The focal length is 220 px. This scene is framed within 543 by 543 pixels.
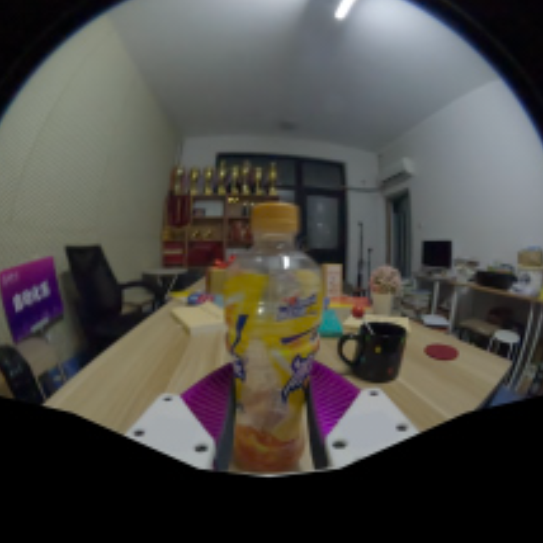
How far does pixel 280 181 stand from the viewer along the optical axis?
3071 millimetres

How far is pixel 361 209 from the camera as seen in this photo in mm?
3174

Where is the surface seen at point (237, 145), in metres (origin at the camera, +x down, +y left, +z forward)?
(-1.903, 0.512, 2.949)

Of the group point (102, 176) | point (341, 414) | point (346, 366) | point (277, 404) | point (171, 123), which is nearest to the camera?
point (341, 414)

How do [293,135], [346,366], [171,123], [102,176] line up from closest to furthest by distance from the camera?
[346,366] < [102,176] < [171,123] < [293,135]

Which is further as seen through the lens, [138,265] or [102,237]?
[138,265]

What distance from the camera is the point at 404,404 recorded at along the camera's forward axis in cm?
21.5

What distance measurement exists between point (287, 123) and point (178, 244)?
7.465ft

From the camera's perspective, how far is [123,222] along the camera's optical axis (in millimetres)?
1751

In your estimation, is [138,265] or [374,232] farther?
[374,232]

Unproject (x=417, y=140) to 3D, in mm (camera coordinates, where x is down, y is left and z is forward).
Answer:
(-1724, -1915, 2015)

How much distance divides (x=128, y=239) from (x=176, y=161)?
65.62 inches

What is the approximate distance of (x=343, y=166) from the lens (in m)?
3.133

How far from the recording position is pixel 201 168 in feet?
9.433

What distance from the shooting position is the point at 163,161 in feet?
7.982

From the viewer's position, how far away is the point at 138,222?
2.048 m

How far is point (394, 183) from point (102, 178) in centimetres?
358.7

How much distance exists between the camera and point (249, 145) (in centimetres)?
296.9

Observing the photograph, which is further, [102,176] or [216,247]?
[216,247]

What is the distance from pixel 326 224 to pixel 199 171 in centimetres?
201.1

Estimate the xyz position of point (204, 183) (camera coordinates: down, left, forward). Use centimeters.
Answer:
(-123.6, 94.1, 285.8)

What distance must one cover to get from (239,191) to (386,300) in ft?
9.061

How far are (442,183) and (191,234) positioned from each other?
3.209 metres
